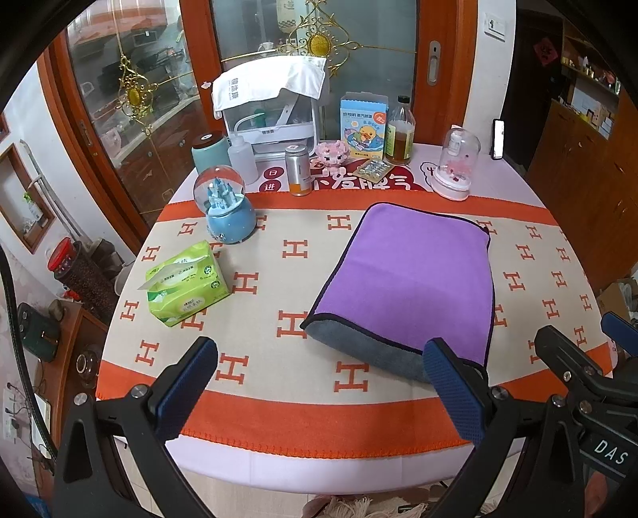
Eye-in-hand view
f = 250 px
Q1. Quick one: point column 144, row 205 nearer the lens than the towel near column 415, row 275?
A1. No

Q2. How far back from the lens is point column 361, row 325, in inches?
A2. 13.8 in.

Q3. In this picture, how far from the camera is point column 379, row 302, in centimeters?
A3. About 37.1 cm from the camera.

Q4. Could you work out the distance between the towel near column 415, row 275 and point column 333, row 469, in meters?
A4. I'd say 0.327 m.

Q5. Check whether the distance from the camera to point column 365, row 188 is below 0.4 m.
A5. No

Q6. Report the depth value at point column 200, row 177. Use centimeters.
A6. Maybe 37.7 cm.

